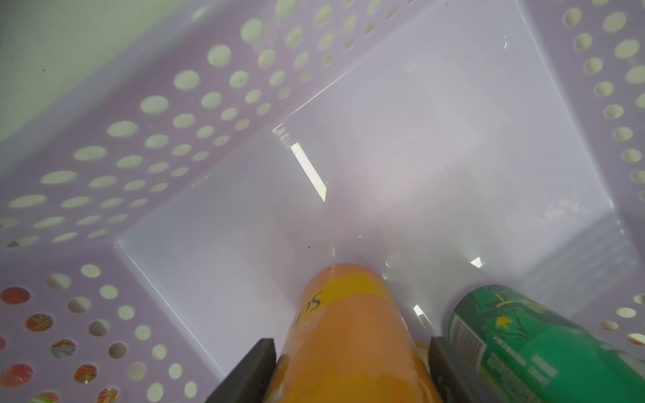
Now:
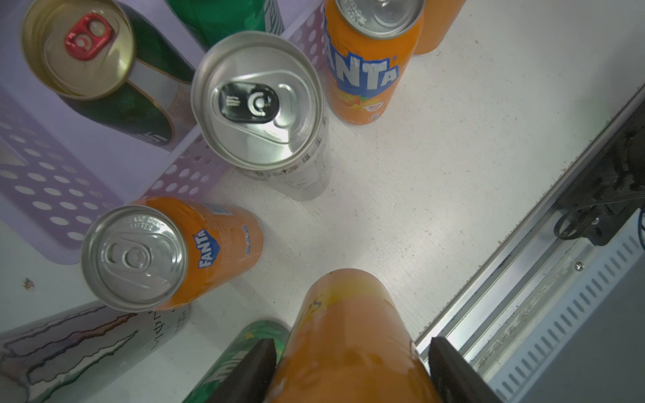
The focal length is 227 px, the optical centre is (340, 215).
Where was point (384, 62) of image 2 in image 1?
out of view
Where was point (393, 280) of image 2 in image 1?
out of view
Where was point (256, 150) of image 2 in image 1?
moved
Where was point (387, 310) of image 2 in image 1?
moved
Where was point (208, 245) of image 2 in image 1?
out of view
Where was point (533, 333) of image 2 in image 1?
out of view
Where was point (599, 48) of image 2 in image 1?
out of view
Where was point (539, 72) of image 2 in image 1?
out of view
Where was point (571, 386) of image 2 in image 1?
out of view
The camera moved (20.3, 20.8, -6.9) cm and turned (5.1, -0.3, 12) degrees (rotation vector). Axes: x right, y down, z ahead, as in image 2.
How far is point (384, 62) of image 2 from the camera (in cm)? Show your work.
Same point in image 1: out of view, so can't triangulate
Depth ≈ 14.3 cm
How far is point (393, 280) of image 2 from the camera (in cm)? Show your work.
Same point in image 1: out of view, so can't triangulate
Depth ≈ 24.8 cm
